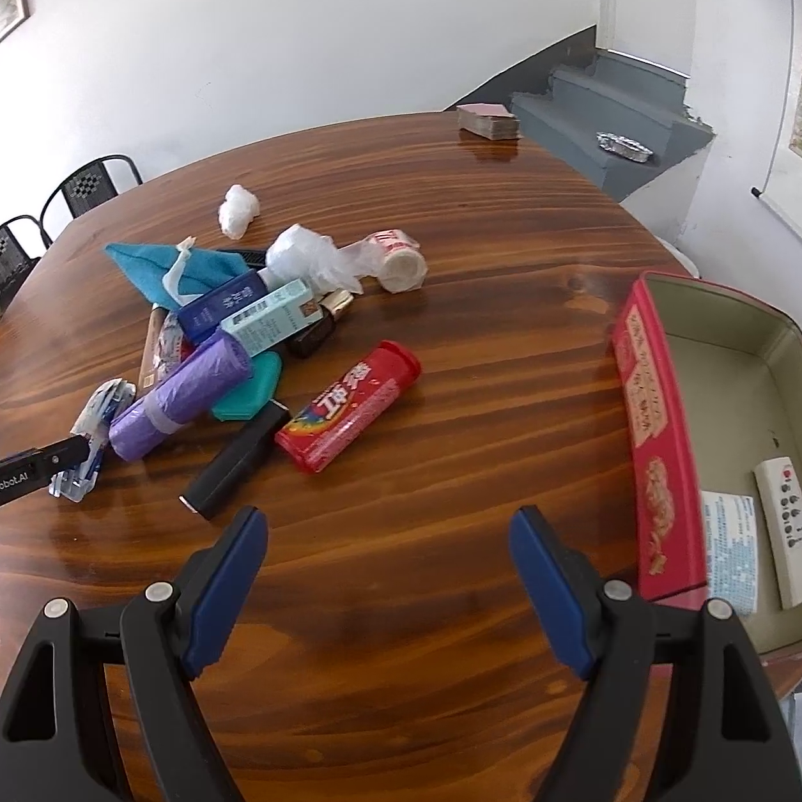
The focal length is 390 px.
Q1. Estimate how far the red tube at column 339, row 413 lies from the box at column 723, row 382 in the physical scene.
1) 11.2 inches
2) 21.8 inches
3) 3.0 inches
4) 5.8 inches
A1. 1

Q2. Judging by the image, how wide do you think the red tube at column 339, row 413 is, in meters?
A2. 0.031 meters

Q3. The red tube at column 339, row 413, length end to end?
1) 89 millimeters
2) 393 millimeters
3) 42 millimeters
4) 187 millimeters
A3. 1

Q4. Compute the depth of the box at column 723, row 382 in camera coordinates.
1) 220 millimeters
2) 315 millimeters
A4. 1

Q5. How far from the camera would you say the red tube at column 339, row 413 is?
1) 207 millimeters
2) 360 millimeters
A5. 1

